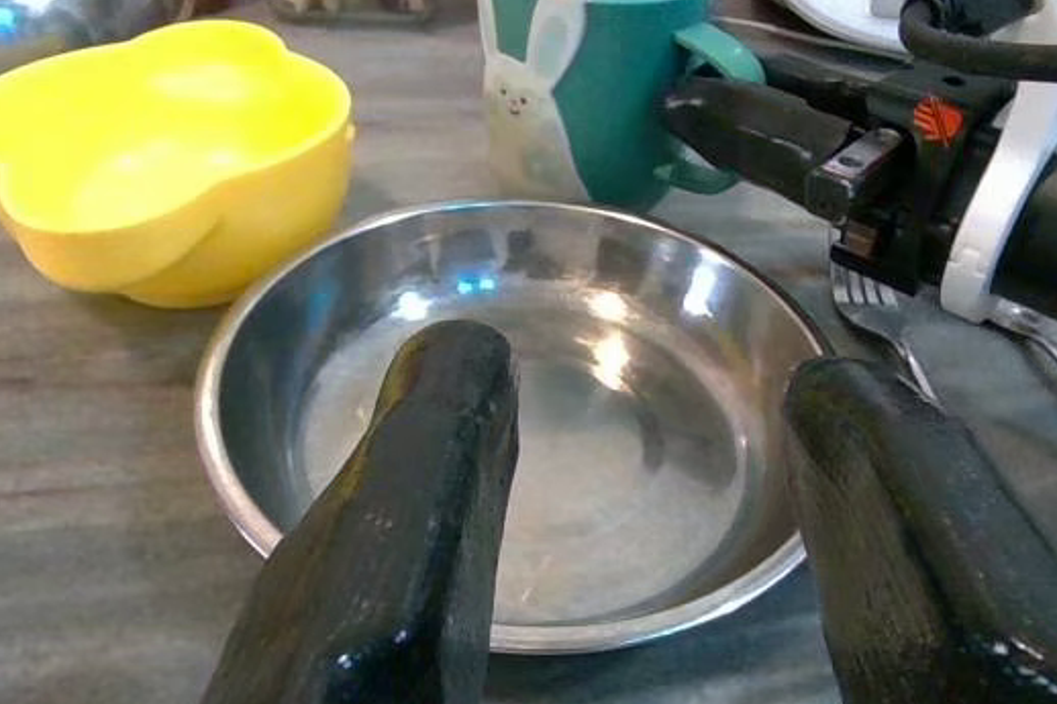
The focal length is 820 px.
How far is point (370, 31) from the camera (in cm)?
46.9
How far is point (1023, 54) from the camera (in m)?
0.150
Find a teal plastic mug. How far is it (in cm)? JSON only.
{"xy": [594, 11], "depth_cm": 25.1}
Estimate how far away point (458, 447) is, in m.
0.074
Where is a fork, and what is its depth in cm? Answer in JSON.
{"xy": [866, 305], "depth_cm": 29.7}
